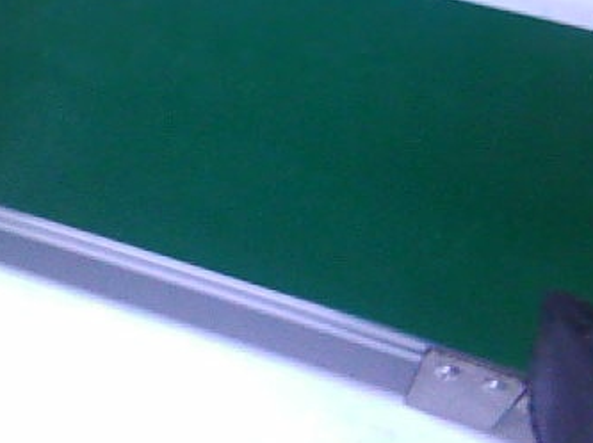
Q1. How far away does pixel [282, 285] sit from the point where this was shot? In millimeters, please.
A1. 307 millimeters

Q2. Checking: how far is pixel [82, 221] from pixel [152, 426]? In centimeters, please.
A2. 9.2 centimeters

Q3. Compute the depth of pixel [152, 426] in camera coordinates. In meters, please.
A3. 0.356 meters

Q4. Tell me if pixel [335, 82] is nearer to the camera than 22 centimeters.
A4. No

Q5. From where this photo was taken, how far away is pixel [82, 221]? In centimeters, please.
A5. 31.5 centimeters

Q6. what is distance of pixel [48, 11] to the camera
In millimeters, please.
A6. 355 millimeters

